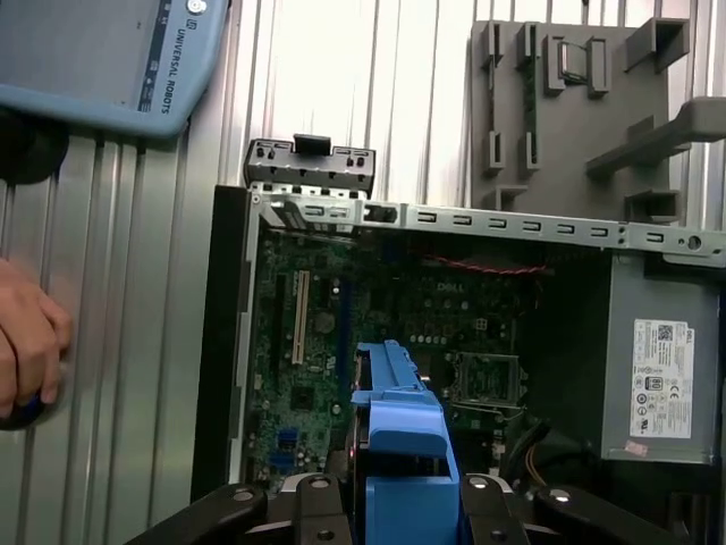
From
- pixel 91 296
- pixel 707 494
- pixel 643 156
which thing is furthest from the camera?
pixel 91 296

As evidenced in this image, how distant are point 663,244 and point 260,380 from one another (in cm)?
33.6

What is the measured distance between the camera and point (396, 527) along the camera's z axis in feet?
0.334

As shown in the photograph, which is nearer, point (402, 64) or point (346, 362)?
point (346, 362)

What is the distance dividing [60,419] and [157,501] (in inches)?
4.75

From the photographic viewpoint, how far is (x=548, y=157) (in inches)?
17.74

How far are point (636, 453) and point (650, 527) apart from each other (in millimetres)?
242

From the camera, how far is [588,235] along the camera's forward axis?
0.280 metres

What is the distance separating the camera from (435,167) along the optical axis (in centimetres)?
45.3

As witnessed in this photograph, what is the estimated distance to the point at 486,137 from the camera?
43.5 centimetres

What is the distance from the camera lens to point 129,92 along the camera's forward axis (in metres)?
0.406

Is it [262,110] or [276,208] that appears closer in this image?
[276,208]

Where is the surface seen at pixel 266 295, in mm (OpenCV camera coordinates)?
(-91, 16, 419)

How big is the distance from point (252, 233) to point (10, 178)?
31.5 centimetres

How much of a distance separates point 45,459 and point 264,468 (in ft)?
0.695

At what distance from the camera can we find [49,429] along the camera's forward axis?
423mm

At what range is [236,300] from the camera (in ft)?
0.872

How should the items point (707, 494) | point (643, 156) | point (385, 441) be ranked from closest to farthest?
point (385, 441), point (707, 494), point (643, 156)

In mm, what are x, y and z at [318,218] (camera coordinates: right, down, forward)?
(-27, -36, 270)

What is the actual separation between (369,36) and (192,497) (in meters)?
0.434

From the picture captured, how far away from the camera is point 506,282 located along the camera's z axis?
43.5cm

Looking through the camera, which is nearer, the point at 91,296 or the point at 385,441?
the point at 385,441

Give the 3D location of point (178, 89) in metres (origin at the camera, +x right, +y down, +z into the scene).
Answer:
(-0.168, -0.172, 0.404)
